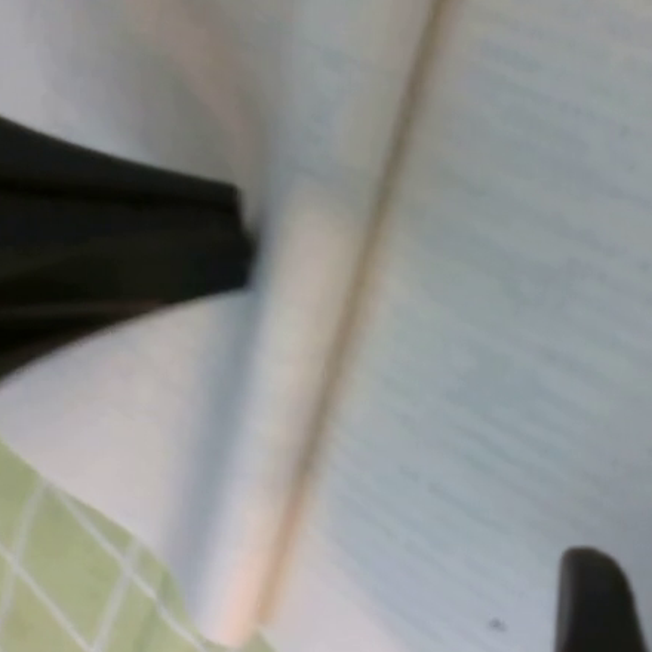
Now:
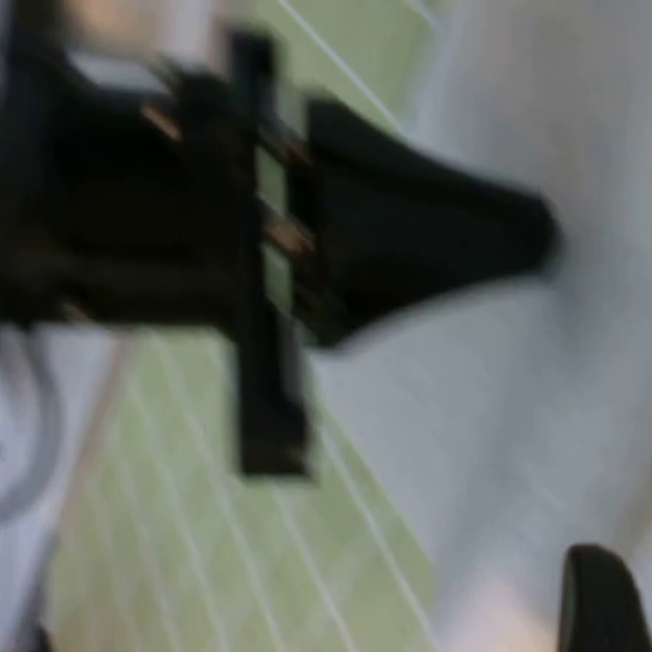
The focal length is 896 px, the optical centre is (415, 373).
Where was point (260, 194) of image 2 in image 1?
out of view
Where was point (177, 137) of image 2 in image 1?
out of view
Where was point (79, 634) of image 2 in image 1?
out of view
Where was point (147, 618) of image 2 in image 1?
out of view
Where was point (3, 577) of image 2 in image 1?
out of view
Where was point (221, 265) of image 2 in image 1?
out of view
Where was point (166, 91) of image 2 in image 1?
moved
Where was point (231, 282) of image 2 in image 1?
out of view
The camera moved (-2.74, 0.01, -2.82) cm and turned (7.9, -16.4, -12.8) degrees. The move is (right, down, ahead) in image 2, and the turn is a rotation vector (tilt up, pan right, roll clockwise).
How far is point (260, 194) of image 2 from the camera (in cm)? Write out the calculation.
Same point in image 1: out of view, so can't triangulate
Depth ≈ 23.0 cm
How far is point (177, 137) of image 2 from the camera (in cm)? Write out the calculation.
Same point in image 1: out of view, so can't triangulate
Depth ≈ 22.4 cm
